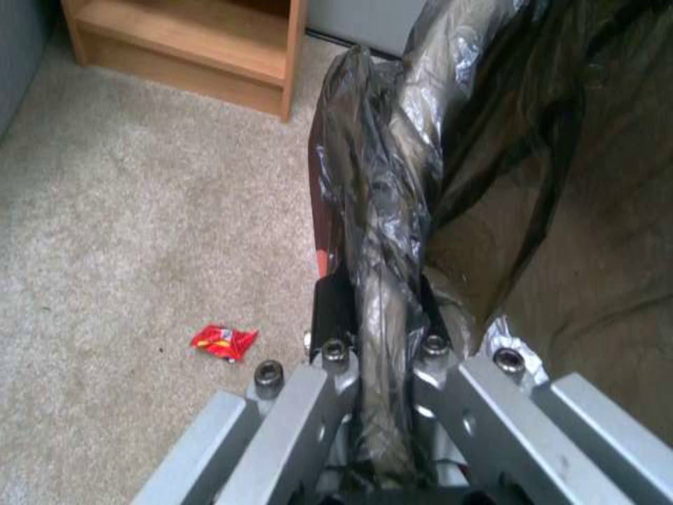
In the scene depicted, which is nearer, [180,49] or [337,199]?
[337,199]

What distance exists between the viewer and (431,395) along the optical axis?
98mm

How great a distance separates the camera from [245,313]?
47.9 centimetres

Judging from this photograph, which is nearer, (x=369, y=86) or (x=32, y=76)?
(x=369, y=86)

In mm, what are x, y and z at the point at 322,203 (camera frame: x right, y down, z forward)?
(-5, -17, 154)

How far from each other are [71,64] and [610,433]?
85.6 cm

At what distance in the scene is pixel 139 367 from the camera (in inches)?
16.29

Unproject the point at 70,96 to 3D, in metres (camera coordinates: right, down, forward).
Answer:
(-0.469, -0.213, 0.605)

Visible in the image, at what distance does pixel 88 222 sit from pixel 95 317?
0.414ft

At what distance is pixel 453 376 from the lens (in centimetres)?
8.9

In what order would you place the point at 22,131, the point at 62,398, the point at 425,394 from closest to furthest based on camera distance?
the point at 425,394, the point at 62,398, the point at 22,131

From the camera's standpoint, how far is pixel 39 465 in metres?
0.348

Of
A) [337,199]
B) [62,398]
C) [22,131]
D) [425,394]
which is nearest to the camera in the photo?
[425,394]

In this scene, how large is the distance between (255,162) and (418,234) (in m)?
0.557

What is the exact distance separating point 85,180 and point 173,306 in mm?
229

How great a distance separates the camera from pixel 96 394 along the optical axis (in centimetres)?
38.9

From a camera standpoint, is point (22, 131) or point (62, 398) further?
point (22, 131)

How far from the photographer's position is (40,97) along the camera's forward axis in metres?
0.583

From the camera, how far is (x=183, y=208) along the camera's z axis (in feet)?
1.784

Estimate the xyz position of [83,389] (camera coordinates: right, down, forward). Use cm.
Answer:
(-28.7, 11.5, 38.9)

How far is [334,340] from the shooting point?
0.349 ft

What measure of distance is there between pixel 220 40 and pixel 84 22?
0.232 metres
